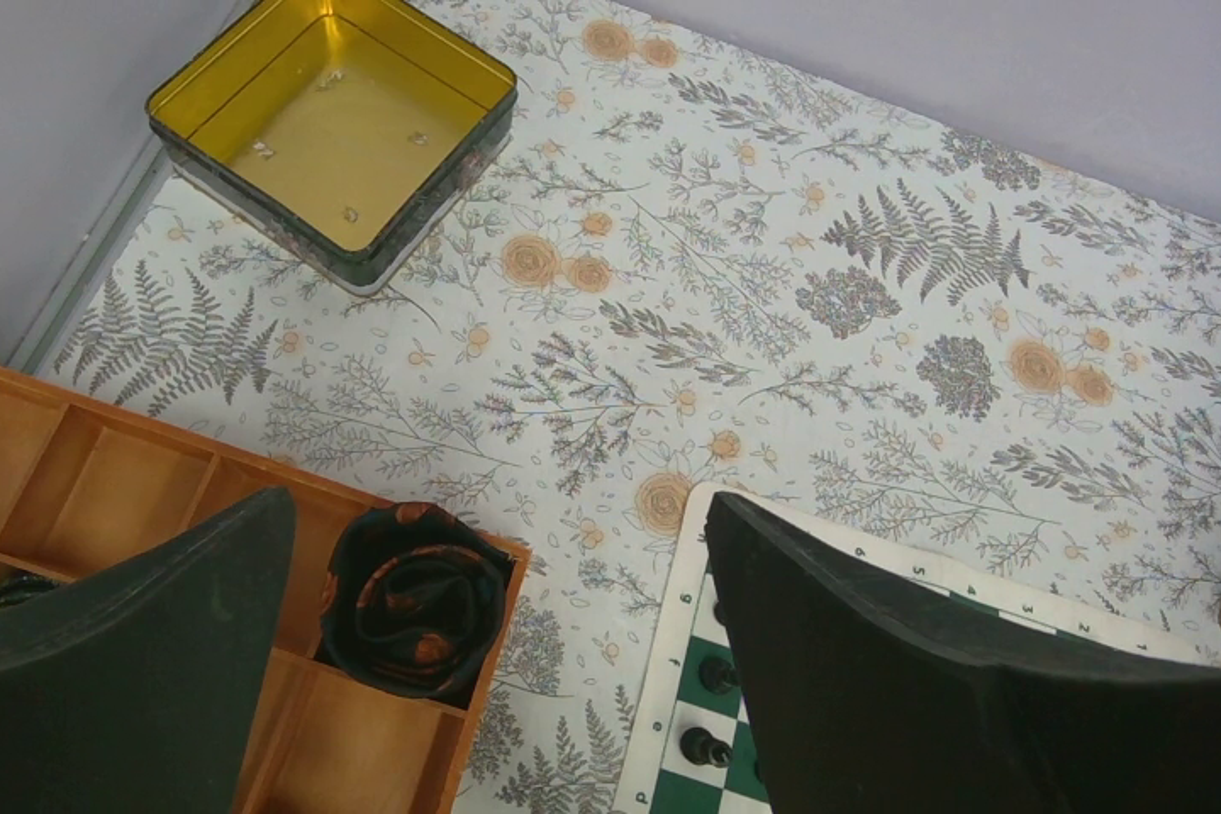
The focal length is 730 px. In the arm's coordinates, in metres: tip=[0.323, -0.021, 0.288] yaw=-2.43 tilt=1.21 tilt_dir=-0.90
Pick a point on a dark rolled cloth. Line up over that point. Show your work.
Dark rolled cloth: at (409, 592)
Going straight down, the gripper lands at: (462, 601)
Error right in the picture ≈ -0.026 m
Error up in the picture ≈ 0.004 m
Picture right, in the arm's axes = (cos(yaw), sin(yaw)) = (cos(-2.43), sin(-2.43)) = (-0.757, -0.653)
Picture up, in the arm's axes = (-sin(yaw), cos(yaw)) = (0.653, -0.757)
Move = error right × picture right + error up × picture up = -0.026 × (-0.757, -0.653) + 0.004 × (0.653, -0.757) = (0.022, 0.014) m
Goal = tip + move = (0.323, -0.021) + (0.022, 0.014) = (0.345, -0.007) m
Distance to move = √(0.022² + 0.014²) = 0.026 m
Lined up to begin with (within 0.02 m)? 0.026 ≥ 0.02, so no
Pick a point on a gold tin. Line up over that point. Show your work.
Gold tin: at (334, 128)
Going straight down, the gripper lands at: (462, 601)
Error right in the picture ≈ -0.095 m
Error up in the picture ≈ 0.321 m
Picture right, in the arm's axes = (cos(yaw), sin(yaw)) = (cos(-2.43), sin(-2.43)) = (-0.757, -0.653)
Picture up, in the arm's axes = (-sin(yaw), cos(yaw)) = (0.653, -0.757)
Move = error right × picture right + error up × picture up = -0.095 × (-0.757, -0.653) + 0.321 × (0.653, -0.757) = (0.282, -0.181) m
Goal = tip + move = (0.323, -0.021) + (0.282, -0.181) = (0.605, -0.202) m
Distance to move = √(0.282² + (-0.181)²) = 0.335 m
Lined up to begin with (within 0.02 m)? 0.335 ≥ 0.02, so no
